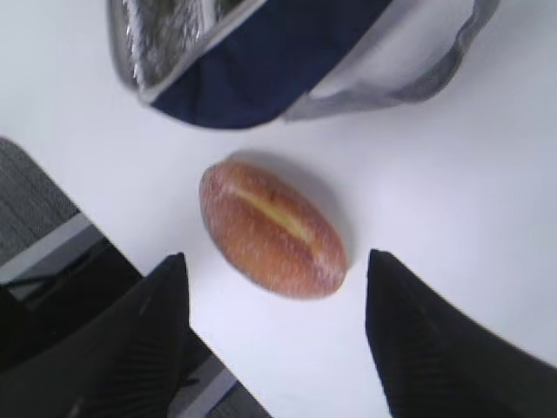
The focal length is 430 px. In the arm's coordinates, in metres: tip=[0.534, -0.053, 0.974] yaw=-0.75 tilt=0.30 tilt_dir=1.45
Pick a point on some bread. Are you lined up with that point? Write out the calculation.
Bread: at (265, 228)
Where the gripper would land: (319, 180)
Error right in the picture: about -0.029 m
Error up in the picture: about -0.022 m
Picture right, in the arm's axes = (cos(yaw), sin(yaw)) = (cos(-0.75), sin(-0.75)) = (0.732, -0.682)
Picture up, in the arm's axes = (-sin(yaw), cos(yaw)) = (0.682, 0.732)
Move = error right * picture right + error up * picture up = -0.029 * (0.732, -0.682) + (-0.022) * (0.682, 0.732) = (-0.036, 0.004) m
New position = tip + move = (0.534, -0.053) + (-0.036, 0.004) = (0.498, -0.049) m
Distance to move = sqrt((-0.036)^2 + 0.004^2) = 0.036 m
Lined up (within 0.02 m)? 0.036 >= 0.02, so no
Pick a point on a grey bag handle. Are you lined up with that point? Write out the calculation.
Grey bag handle: at (364, 96)
Where the gripper would land: (319, 180)
Error right in the picture: about 0.029 m
Error up in the picture: about 0.058 m
Picture right, in the arm's axes = (cos(yaw), sin(yaw)) = (cos(-0.75), sin(-0.75)) = (0.732, -0.682)
Picture up, in the arm's axes = (-sin(yaw), cos(yaw)) = (0.682, 0.732)
Move = error right * picture right + error up * picture up = 0.029 * (0.732, -0.682) + 0.058 * (0.682, 0.732) = (0.061, 0.023) m
New position = tip + move = (0.534, -0.053) + (0.061, 0.023) = (0.595, -0.030) m
Distance to move = sqrt(0.061^2 + 0.023^2) = 0.065 m
Lined up (within 0.02 m)? 0.065 >= 0.02, so no
